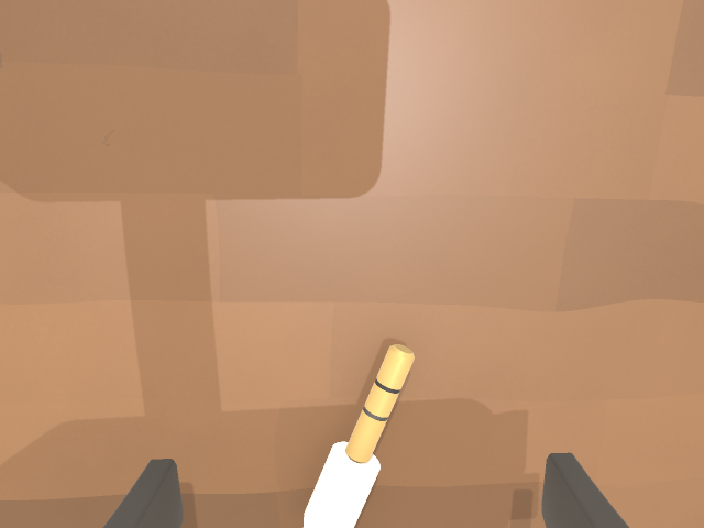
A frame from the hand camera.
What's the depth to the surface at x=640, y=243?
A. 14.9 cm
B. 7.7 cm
A
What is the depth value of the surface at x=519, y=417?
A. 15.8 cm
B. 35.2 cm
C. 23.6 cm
A
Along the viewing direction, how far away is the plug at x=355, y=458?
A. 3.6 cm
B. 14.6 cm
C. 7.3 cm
B
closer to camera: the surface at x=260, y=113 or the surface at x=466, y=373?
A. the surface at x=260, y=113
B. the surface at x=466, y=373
A
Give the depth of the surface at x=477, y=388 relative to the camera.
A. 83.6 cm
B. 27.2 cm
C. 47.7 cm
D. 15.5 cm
D
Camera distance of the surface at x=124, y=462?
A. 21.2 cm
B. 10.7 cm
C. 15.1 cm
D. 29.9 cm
C
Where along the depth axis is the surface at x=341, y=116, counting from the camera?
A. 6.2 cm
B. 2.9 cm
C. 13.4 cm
C
